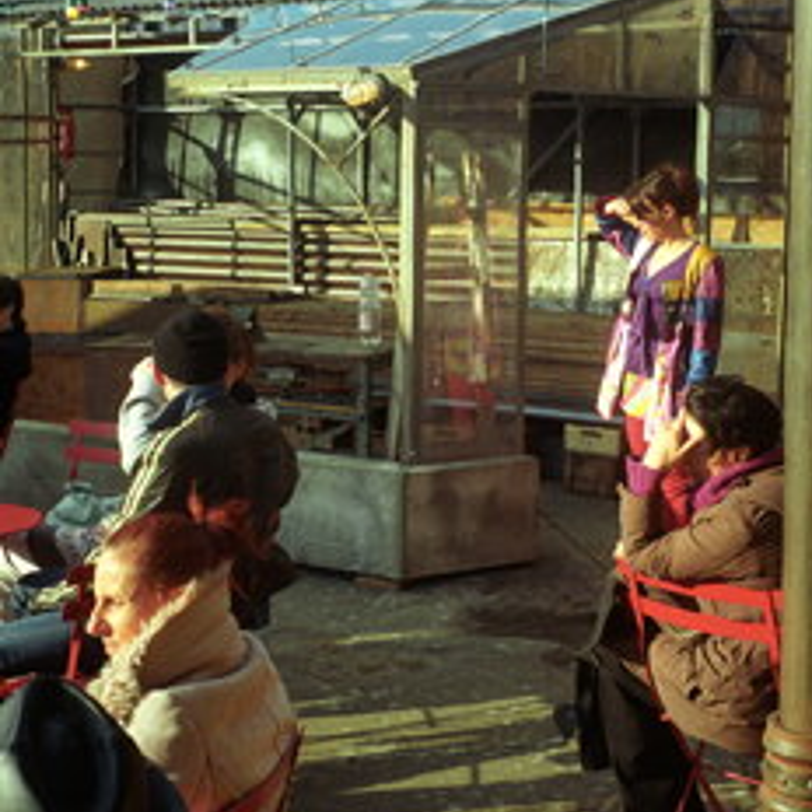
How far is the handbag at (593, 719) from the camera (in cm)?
426.2
